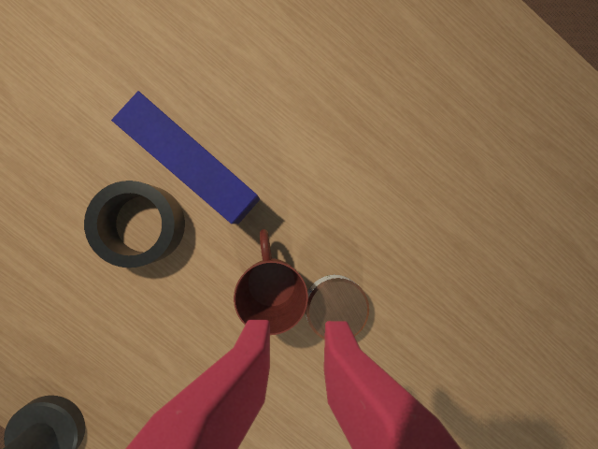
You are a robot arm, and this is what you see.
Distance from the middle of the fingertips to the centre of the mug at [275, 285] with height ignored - 1.4 in
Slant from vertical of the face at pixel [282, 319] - 4°
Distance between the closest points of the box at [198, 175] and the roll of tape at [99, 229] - 1.2 in
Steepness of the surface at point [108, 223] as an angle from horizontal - 90°
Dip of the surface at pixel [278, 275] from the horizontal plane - 0°
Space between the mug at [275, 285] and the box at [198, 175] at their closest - 1.2 in
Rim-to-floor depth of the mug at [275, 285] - 3.6 in
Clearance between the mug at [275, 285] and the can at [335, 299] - 0.5 in
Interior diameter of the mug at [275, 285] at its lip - 3.1 in
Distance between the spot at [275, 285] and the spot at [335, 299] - 3.4 in
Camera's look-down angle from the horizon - 86°
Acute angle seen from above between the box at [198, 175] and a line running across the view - 41°
